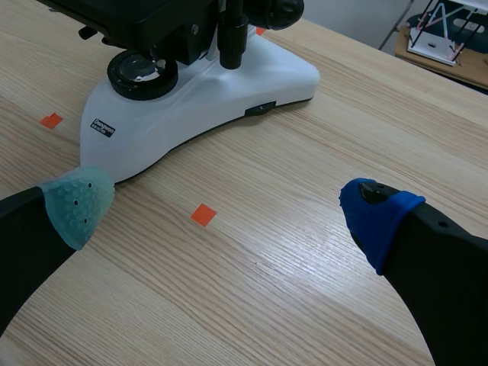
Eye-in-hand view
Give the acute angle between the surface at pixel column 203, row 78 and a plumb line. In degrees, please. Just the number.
58
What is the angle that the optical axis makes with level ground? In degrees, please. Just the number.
59
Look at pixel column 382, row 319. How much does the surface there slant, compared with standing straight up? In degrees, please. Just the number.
90
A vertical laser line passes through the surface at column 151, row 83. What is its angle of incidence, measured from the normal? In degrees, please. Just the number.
15
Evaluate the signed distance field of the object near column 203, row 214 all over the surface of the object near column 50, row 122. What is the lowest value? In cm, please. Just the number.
20
